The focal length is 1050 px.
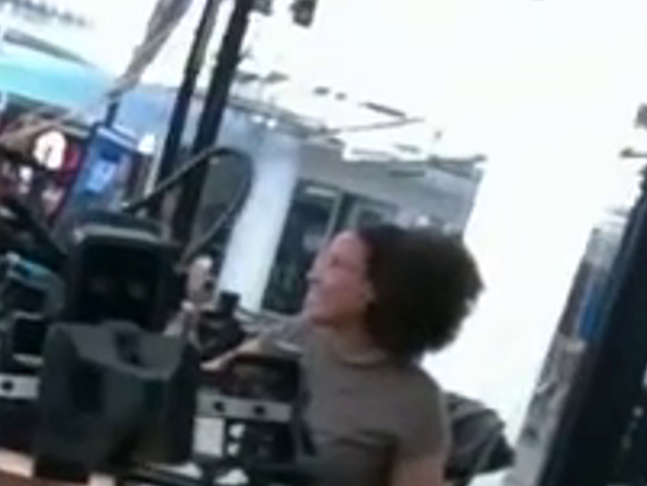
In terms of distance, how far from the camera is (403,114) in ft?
17.685

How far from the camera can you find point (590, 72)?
5.319 metres

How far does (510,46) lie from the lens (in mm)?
5299

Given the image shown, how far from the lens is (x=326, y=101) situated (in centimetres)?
537.3

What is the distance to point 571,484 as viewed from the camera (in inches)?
27.08

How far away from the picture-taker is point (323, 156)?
17.689 feet

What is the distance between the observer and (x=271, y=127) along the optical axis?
5372mm

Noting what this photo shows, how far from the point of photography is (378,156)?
17.713 ft

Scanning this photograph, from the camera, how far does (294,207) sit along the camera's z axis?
17.728ft
